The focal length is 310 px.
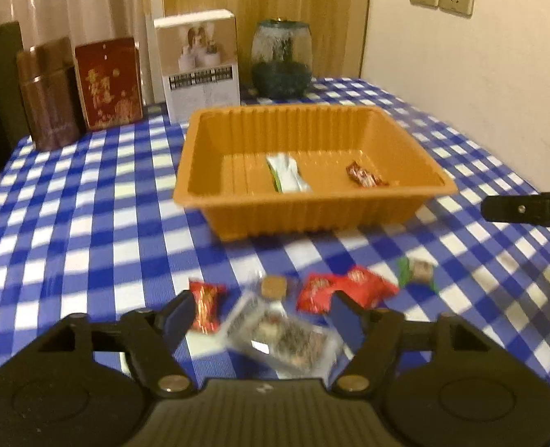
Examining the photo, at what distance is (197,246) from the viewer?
291 mm

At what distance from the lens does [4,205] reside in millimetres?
312

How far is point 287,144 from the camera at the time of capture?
1.378 feet

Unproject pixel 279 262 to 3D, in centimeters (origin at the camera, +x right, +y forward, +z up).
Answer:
(0.4, 28.2, -3.6)

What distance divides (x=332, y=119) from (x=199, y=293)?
30.3cm

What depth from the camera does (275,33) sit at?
493 millimetres

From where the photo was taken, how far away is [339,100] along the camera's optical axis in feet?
1.995

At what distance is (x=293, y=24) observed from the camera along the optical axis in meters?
0.494

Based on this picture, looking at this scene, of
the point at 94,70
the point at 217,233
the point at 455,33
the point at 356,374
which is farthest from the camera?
the point at 455,33

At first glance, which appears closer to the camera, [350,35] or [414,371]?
[414,371]

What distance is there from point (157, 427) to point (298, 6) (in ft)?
2.452

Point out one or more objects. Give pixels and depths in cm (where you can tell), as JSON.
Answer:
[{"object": "blue-and-white checked cloth", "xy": [67, 224], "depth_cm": 29.7}, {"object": "red tin", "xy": [108, 83], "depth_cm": 42.6}, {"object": "glass jar", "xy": [280, 58]}, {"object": "clear-wrapped snack", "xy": [284, 341]}, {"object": "brown canister", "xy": [46, 93], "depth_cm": 36.6}, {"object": "white printed box", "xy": [201, 62], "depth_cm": 44.8}]

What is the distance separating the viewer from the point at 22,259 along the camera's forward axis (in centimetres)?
25.0

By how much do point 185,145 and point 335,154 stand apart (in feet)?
0.712

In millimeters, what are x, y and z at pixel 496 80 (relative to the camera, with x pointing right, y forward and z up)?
(416, 411, 264)

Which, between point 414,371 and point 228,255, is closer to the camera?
point 414,371

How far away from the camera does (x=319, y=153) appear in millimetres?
429

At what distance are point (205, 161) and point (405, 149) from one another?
242mm
